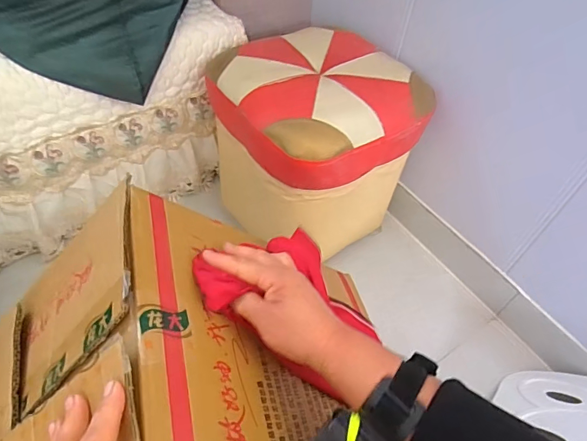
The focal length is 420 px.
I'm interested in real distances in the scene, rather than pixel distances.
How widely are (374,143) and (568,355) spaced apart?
21.76 inches

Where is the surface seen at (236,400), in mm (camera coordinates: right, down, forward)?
(-44, 138, 326)

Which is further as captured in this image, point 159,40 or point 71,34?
point 159,40

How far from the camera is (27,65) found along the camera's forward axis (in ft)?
2.12

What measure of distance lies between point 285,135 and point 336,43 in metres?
0.29

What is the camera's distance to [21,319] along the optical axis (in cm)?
42.6

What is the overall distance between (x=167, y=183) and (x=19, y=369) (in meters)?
0.60

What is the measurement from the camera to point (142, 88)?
727 millimetres

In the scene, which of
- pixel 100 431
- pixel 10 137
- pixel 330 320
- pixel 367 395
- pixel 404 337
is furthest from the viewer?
pixel 404 337

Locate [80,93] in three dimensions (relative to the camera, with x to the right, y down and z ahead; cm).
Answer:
(-35.5, -21.1, 70.7)

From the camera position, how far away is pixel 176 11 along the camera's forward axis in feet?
2.32

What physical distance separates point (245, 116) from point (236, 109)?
25 millimetres

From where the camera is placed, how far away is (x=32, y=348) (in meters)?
0.41

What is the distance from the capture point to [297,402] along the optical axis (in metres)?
0.38

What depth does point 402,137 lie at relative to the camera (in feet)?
2.29

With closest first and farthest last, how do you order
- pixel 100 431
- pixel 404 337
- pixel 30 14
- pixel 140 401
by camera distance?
pixel 100 431 → pixel 140 401 → pixel 30 14 → pixel 404 337

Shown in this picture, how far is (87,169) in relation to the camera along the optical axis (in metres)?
0.81

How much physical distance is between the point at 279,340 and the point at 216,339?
5.3 cm

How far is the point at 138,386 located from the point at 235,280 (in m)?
0.12

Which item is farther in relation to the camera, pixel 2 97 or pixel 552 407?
pixel 552 407

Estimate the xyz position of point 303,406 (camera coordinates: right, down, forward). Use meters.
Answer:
(0.009, 0.166, 0.378)

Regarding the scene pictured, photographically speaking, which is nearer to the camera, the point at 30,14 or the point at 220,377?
the point at 220,377

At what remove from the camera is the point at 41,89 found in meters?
0.67
